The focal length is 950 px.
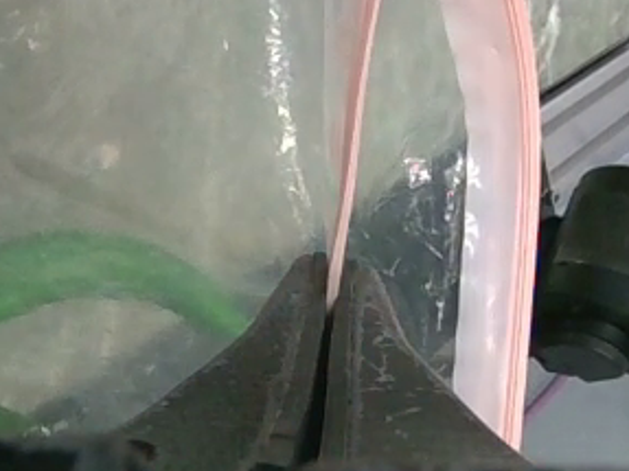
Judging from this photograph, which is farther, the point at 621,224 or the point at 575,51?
the point at 575,51

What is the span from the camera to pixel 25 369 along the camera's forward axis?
0.342 metres

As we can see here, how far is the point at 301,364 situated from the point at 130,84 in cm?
27.8

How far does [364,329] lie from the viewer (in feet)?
0.362

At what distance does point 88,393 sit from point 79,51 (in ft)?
0.411

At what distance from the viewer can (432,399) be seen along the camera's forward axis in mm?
90

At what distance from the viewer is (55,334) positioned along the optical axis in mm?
349

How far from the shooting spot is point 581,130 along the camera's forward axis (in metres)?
0.592

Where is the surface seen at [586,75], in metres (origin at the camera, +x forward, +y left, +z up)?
(0.595, -0.176, 0.103)

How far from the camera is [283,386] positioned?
0.094 m

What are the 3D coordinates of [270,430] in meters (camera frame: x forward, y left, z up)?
(0.083, 0.004, -0.017)

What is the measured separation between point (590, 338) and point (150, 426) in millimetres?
322

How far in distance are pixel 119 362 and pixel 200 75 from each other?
11.6cm

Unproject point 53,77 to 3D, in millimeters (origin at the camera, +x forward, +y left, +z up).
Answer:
(339, 92, 56)

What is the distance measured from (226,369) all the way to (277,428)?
1.6cm

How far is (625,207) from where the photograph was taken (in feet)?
1.262

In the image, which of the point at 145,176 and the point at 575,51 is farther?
the point at 575,51

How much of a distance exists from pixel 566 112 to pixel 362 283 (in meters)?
0.483

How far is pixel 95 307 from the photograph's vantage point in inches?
14.15

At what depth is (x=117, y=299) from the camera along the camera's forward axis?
365 millimetres
